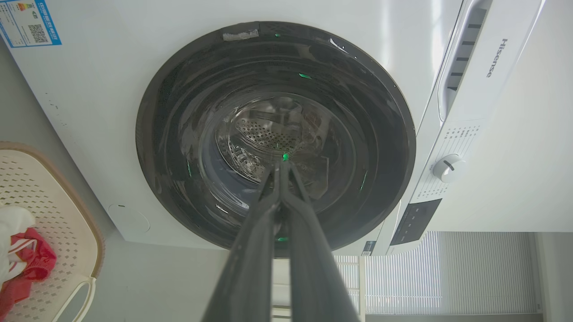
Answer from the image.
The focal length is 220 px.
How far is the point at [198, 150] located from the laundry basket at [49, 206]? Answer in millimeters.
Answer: 262 mm.
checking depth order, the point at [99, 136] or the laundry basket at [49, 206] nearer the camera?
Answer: The laundry basket at [49, 206].
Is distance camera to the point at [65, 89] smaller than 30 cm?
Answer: Nope.
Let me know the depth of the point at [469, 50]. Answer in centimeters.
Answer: 32.9 cm.
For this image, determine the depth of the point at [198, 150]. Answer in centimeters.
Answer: 43.9 cm.
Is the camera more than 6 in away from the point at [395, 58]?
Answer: Yep.
